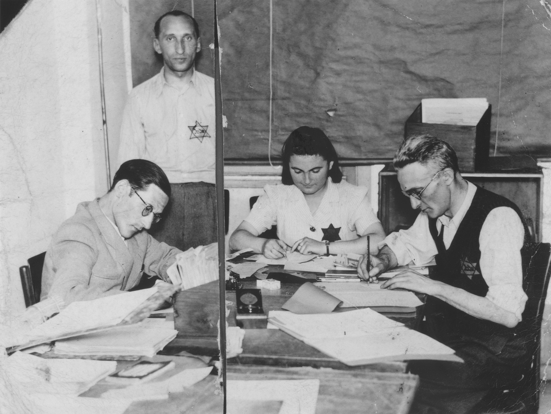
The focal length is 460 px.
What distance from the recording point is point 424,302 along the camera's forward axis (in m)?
1.65

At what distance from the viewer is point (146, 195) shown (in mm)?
1783

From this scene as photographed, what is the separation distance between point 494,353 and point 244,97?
139cm

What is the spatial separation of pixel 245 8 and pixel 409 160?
86 cm

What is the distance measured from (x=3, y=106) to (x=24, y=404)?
1.17m

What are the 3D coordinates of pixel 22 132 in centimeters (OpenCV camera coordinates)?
(-97, -29, 177)

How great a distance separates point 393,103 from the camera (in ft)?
6.01

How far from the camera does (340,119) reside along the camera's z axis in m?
1.84

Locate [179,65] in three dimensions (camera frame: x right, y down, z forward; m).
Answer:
(-0.37, -0.54, 1.76)

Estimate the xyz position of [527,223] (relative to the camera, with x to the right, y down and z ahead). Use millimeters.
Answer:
(969, 64, 1781)

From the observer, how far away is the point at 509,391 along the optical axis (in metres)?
1.82

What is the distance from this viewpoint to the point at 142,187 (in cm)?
178

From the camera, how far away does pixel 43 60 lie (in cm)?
175

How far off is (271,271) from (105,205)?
2.28 feet

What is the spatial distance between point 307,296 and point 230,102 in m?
0.79

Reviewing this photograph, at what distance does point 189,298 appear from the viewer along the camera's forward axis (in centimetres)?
180

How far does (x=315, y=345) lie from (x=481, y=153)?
0.98 meters

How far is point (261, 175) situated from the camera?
1.97 m
